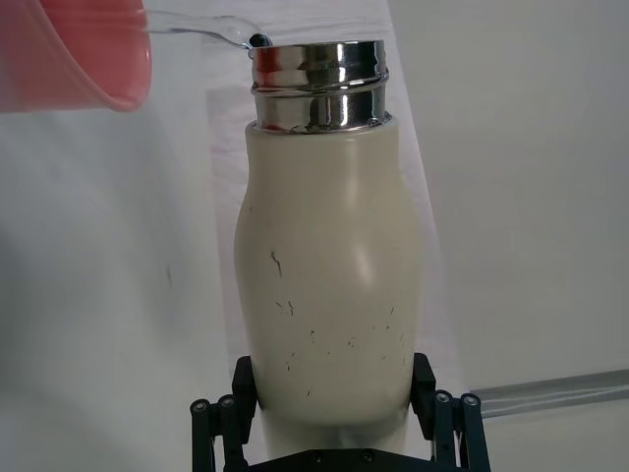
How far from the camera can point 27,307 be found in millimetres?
170

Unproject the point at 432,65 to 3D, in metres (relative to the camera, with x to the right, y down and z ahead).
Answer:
(0.218, -0.335, 0.729)

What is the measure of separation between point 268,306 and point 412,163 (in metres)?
0.50

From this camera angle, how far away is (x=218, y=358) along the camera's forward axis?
0.43 meters

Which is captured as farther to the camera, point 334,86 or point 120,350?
point 120,350

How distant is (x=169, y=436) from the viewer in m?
0.29

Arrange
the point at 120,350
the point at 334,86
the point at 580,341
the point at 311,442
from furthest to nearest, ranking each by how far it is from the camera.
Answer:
the point at 580,341, the point at 120,350, the point at 311,442, the point at 334,86

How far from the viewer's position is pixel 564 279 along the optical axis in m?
0.74

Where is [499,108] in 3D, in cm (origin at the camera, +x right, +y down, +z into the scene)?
(34.8, -25.6, 73.6)

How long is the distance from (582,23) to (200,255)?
0.81 meters

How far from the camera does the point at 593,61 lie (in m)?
0.72

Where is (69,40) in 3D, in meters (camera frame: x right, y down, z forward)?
(-0.081, -0.065, 0.124)

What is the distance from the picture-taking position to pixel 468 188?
75.8 cm

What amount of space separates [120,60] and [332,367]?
127mm

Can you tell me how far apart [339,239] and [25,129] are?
16.9 cm

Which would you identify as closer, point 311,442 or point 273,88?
point 273,88

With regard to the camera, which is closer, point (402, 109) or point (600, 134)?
point (402, 109)

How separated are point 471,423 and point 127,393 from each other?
203mm

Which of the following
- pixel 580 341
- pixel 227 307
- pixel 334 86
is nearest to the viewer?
pixel 334 86

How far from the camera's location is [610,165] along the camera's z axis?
74.5 cm

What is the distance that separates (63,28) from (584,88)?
0.88m

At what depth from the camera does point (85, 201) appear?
0.741 feet

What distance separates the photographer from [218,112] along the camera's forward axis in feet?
1.98
